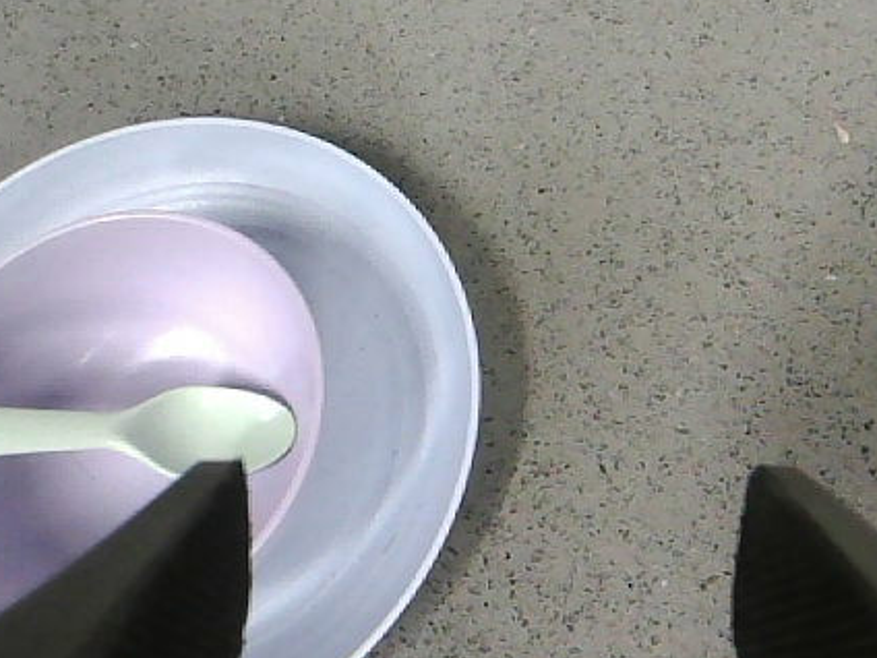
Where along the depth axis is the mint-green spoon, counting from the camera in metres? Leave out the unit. 0.339
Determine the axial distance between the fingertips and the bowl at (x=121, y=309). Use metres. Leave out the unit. 0.232
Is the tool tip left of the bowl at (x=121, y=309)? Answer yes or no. no
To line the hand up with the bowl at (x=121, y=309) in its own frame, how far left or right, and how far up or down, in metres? 0.130 to the left; 0.066 down
